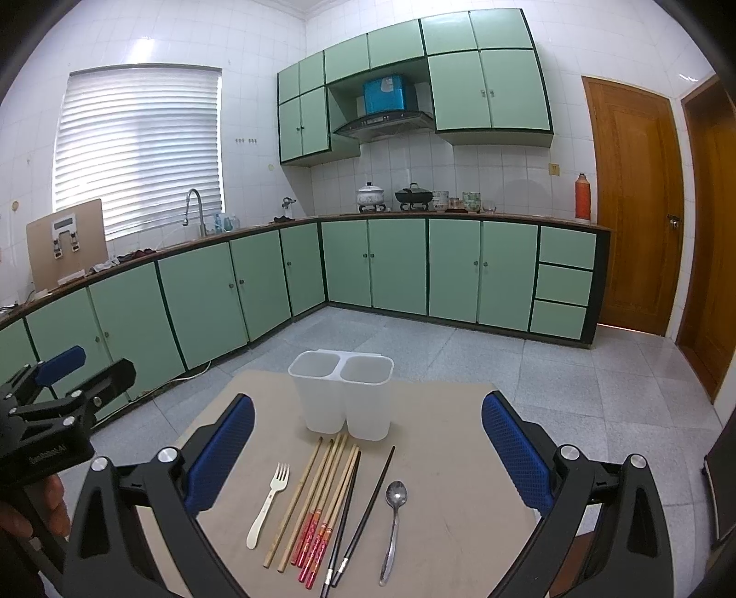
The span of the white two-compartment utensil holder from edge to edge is fourteen centimetres.
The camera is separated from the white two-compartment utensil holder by thirty-eight centimetres.
